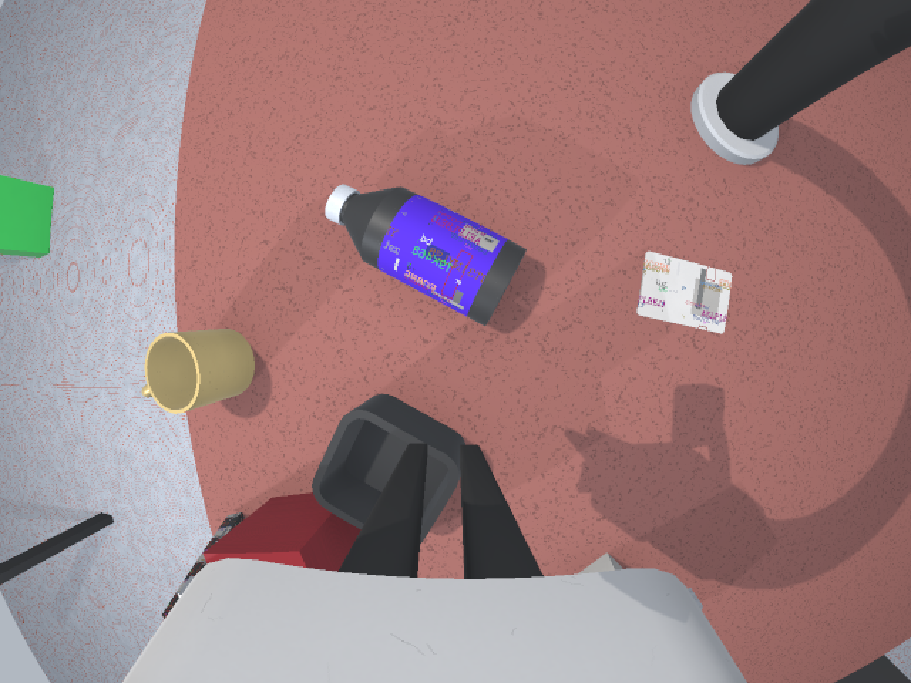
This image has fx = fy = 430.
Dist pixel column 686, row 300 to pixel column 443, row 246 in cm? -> Approximately 20.9 cm
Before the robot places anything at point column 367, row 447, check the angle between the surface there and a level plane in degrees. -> Approximately 0 degrees
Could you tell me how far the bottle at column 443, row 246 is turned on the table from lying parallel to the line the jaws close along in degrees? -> Approximately 27 degrees
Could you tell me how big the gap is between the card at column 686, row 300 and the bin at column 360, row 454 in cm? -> Approximately 17.7 cm
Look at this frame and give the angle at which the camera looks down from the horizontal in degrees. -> Approximately 83 degrees
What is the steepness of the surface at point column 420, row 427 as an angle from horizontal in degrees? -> Approximately 90 degrees
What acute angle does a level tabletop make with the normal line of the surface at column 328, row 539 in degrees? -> Approximately 0 degrees
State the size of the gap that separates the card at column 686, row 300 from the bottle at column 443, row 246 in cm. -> Approximately 10.2 cm
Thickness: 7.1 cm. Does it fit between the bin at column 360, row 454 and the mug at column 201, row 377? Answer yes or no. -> Yes
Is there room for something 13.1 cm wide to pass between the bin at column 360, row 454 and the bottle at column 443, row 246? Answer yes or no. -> No
